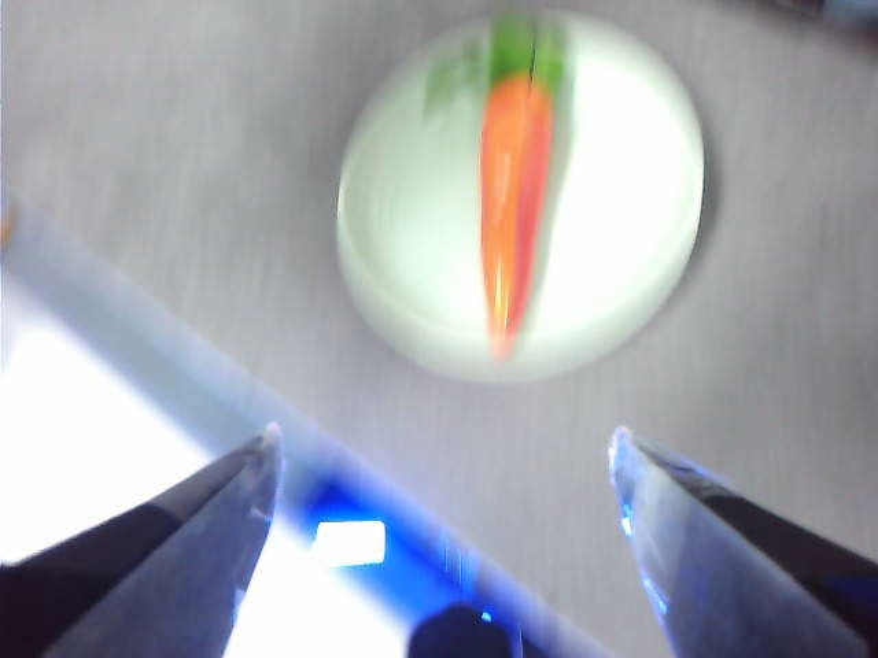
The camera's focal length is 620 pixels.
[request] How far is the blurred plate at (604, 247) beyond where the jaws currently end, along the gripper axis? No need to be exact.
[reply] Around 21 cm
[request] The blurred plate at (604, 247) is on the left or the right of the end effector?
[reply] Right
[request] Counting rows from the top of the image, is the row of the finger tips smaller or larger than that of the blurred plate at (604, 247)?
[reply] Larger
